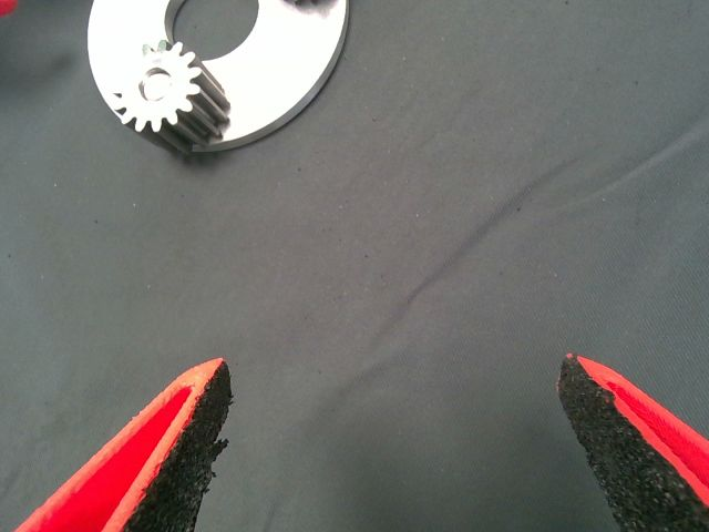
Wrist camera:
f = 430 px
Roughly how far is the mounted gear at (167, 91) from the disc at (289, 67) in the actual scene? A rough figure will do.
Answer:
Roughly 6 centimetres
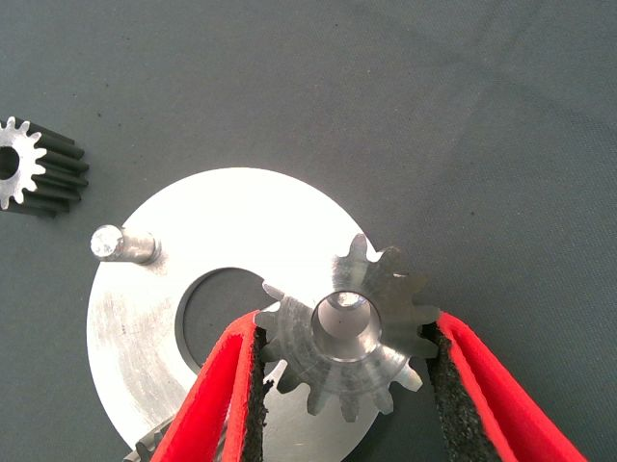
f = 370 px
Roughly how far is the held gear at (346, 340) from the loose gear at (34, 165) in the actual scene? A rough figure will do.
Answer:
Roughly 16 centimetres
